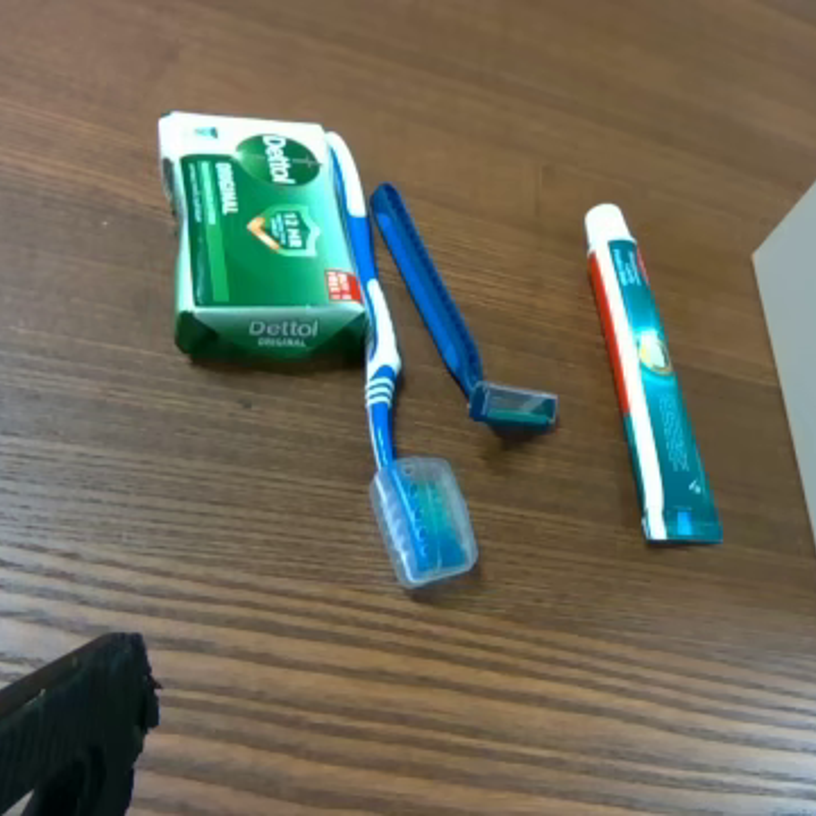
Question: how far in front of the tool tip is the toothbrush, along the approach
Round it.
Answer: 15 centimeters.

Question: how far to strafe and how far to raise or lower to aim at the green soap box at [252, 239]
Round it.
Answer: Left: 8 centimeters, up: 2 centimeters.

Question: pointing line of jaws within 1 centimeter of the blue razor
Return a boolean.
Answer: False

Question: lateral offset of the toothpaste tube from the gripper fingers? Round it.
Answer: Right: 5 centimeters.

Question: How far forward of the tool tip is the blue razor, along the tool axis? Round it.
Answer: 18 centimeters.

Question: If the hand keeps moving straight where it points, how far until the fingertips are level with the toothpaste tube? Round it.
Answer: 18 centimeters.

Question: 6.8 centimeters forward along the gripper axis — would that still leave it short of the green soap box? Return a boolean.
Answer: True

